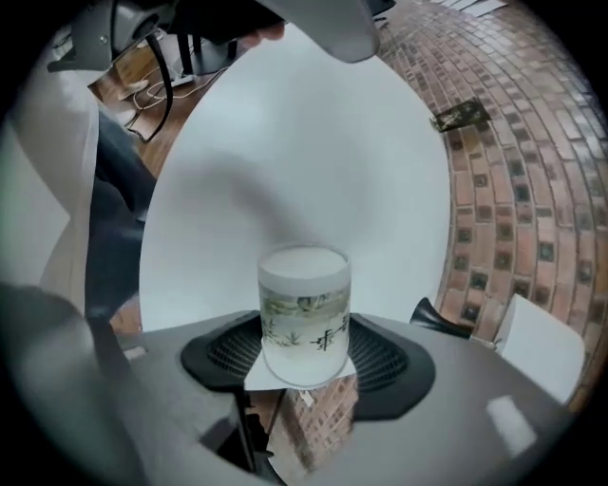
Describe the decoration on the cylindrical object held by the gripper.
It has a greenish landscape-like band, with dark, brush-style markings below it.
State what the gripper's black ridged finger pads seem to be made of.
They seem to be made of rubber or a flexible plastic.
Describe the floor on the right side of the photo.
It is a reddish-brown floor laid in a brick-like pattern with small dark squares.
Give me the range from the camera to the white worktop seen at <313, 142>. (Unit: inches)
5.8
